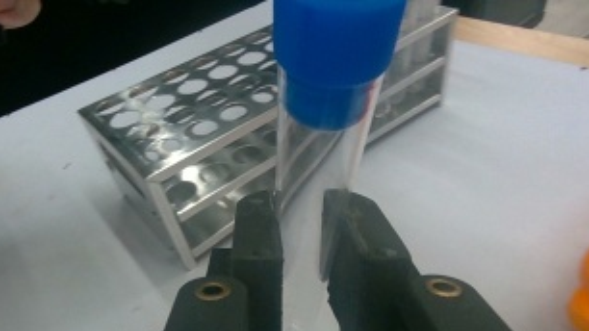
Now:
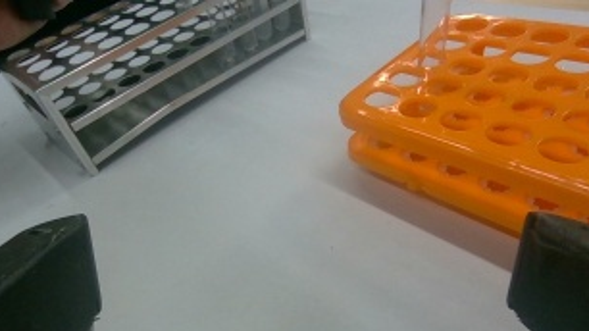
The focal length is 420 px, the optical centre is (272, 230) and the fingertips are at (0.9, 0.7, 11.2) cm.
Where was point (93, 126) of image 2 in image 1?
[199, 214]
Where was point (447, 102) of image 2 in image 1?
out of view
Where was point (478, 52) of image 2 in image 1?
out of view
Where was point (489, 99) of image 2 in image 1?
out of view
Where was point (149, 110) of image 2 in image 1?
[255, 192]
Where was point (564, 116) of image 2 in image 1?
out of view
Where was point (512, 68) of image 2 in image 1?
out of view
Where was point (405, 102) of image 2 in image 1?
out of view
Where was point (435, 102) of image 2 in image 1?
out of view
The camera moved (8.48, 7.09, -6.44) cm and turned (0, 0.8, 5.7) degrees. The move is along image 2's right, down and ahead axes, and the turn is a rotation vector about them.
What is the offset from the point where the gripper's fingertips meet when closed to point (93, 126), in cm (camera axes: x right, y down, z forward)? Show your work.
In image 1: (199, 214)
Lens distortion: small
With the camera's turn undone = (199, 214) rotated by (0, -0.8, -5.7) degrees = (192, 222)
Disparity in x = 192 − 93 = 99 px
Pixels from centre = 192 − 272 = -80 px
Depth = (focal length × move right − pixels from centre × move ahead) / disparity = (420 × 8.48 − (-80) × (-6.44)) / 99 = (3561.6 − 515.2) / 99 = 3046.4 / 99 = 30.8 cm
Right of the camera ≈ -13.2 cm
Down from the camera ≈ -7.7 cm
From the fingertips = (right, down, depth) − fingertips = (-13.2, -7.7, 30.8) − (0.9, 0.7, 11.2) = (-14.1, -8.4, 19.6) cm
Is that point where the fingertips would close? no
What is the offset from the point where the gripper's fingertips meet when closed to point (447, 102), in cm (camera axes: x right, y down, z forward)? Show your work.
In image 1: out of view, so can't triangulate
Depth by eye ≈ 20.6 cm
Right of the camera = (x − centre x) × depth / focal length = (447 − 272) × 20.6 / 420 = 8.6 cm
Down from the camera = (y − centre y) × depth / focal length = (102 − 230) × 20.6 / 420 = -6.3 cm
From the fingertips = (right, down, depth) − fingertips = (8.6, -6.3, 20.6) − (0.9, 0.7, 11.2) = (7.7, -7.0, 9.4) cm
Is that point where the fingertips would close? no
